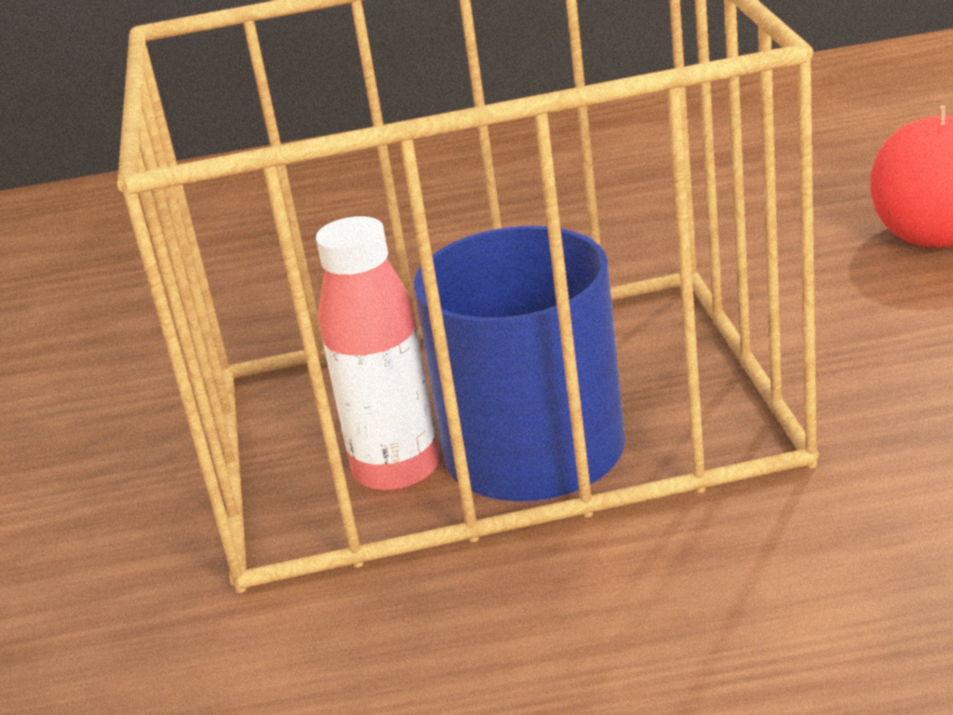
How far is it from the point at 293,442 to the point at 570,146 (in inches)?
14.22

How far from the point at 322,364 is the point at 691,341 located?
9.99 inches

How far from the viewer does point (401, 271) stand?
79.5 cm

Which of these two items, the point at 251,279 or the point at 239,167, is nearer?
the point at 239,167

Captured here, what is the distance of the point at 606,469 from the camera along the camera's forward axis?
69.3 cm

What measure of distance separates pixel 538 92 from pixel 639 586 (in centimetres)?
72.2

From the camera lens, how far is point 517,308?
728mm

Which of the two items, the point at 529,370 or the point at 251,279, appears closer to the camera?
the point at 529,370

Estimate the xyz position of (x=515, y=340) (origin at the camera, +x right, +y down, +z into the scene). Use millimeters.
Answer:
(17, -7, 638)

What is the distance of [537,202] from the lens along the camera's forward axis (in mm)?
949

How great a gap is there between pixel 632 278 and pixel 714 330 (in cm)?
7.7

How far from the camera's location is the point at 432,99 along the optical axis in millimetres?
1261

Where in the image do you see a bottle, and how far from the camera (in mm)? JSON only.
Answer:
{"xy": [374, 357], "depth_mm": 668}

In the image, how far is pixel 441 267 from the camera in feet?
2.288

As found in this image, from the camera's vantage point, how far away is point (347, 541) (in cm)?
65.4

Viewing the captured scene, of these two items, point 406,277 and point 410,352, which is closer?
point 410,352

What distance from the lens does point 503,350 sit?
2.104 feet

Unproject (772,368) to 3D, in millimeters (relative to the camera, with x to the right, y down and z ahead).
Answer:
(140, 5, 702)
